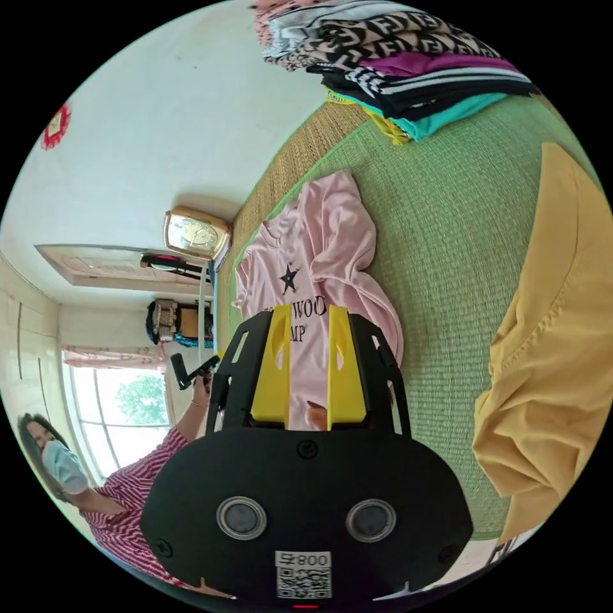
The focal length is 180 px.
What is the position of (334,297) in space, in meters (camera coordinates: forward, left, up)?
(0.272, -0.039, 0.022)

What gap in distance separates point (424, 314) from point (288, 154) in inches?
22.35

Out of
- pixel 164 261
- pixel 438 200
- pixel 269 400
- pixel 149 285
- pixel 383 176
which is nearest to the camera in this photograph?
pixel 269 400

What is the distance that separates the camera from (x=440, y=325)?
0.538 ft

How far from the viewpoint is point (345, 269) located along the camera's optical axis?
233 millimetres

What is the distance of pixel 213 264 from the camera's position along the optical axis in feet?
3.203

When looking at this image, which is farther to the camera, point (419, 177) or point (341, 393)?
point (419, 177)

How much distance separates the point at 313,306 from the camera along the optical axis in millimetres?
319

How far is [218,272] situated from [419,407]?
108.3 cm

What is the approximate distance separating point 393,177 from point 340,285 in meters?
0.181

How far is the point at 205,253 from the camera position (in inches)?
36.54

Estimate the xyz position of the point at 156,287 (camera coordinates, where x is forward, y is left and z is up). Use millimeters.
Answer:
(1474, 1603, 253)

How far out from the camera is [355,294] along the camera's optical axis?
238 mm

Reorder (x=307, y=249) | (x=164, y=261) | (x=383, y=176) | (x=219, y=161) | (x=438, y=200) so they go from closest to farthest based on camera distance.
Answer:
(x=438, y=200), (x=383, y=176), (x=307, y=249), (x=219, y=161), (x=164, y=261)

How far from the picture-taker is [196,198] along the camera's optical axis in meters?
0.595

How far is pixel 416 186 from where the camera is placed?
0.175 meters

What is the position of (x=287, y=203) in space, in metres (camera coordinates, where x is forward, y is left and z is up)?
(0.410, 0.056, 0.277)

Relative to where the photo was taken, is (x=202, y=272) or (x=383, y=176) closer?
(x=383, y=176)

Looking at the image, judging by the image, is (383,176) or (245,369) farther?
(383,176)

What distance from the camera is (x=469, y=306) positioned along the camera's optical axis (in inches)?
5.50

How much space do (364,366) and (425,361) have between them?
0.148 metres

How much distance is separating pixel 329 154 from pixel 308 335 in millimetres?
381

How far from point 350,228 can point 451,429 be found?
0.283 metres
